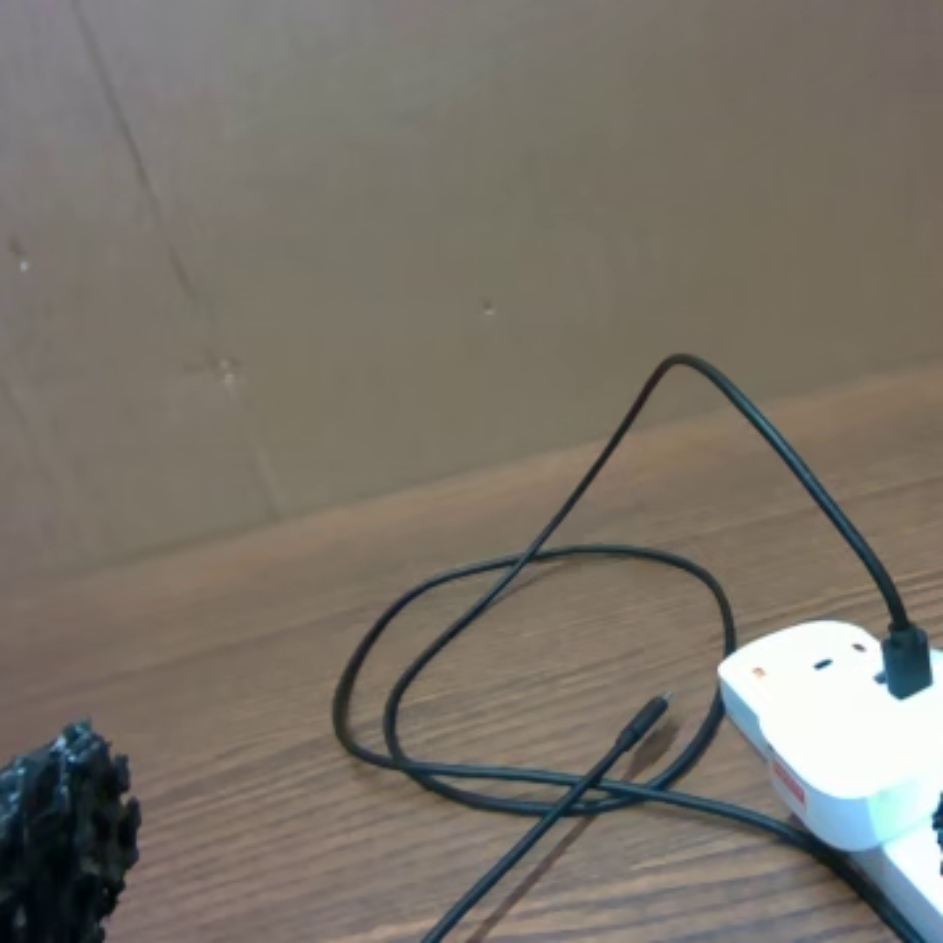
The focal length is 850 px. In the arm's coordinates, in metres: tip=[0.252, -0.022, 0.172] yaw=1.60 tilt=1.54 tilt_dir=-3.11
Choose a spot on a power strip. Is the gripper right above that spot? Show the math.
Power strip: at (850, 721)
Going straight down, the gripper lands: below the image
Offset right in the image ≈ 0.064 m
Offset up in the image ≈ 0.132 m
Image right, in the arm's axes = (cos(yaw), sin(yaw)) = (cos(1.60), sin(1.60)) = (-0.029, 1.000)
Image up, in the arm's axes = (-sin(yaw), cos(yaw)) = (-1.000, -0.029)
Move = offset right * image right + offset up * image up = 0.064 * (-0.029, 1.000) + 0.132 * (-1.000, -0.029) = (-0.134, 0.060) m
Goal = tip + move = (0.252, -0.022) + (-0.134, 0.060) = (0.118, 0.038) m
Distance to move = sqrt((-0.134)^2 + 0.060^2) = 0.147 m
Lined up (within 0.02 m)? 0.147 >= 0.02, so no
